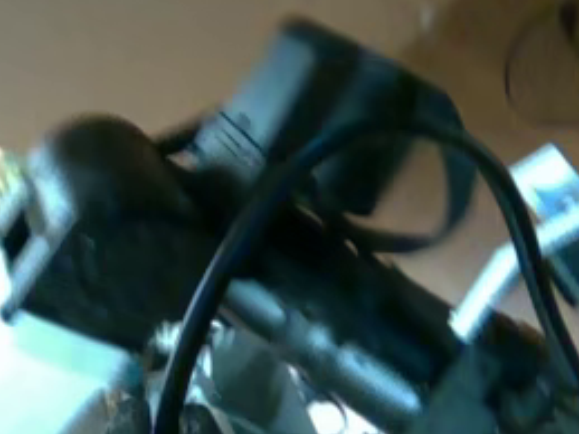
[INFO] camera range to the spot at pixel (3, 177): 232.3 centimetres.
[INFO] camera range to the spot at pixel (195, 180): 28.4 centimetres.
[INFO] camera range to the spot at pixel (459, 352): 26.8 centimetres.
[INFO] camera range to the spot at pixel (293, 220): 28.9 centimetres.
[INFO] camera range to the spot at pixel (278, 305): 27.9 centimetres.
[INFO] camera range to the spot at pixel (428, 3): 85.6 centimetres.
